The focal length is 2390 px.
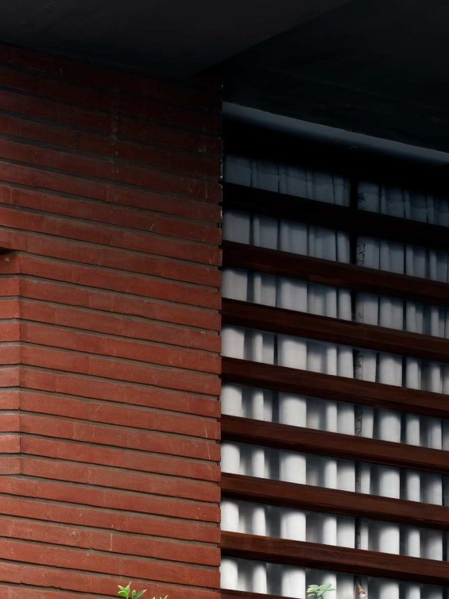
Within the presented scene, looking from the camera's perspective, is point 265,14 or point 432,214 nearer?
point 265,14

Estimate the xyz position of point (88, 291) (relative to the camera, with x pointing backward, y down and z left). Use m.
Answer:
(-12.27, -0.04, 0.70)

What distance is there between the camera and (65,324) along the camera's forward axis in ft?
39.9

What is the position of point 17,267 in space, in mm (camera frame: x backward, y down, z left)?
(-12043, -163, 1042)

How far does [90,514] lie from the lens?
1201 centimetres

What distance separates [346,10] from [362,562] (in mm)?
3228

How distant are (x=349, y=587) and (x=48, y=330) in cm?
265

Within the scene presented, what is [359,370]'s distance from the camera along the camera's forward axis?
13.9 m

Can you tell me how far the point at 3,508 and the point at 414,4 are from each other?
10.8 ft

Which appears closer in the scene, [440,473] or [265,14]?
[265,14]

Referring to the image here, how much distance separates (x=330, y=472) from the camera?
13.6m

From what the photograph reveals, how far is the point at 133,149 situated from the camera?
12509 mm

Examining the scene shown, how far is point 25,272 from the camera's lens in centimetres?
1207

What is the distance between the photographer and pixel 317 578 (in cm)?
1351

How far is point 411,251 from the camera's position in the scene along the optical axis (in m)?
14.3

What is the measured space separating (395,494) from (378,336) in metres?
0.92

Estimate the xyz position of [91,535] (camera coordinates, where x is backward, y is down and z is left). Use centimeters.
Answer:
(-1197, 119, 67)

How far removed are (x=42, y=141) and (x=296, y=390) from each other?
2298 mm

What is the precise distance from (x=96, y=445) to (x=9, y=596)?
1.02 meters

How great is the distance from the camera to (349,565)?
44.4ft
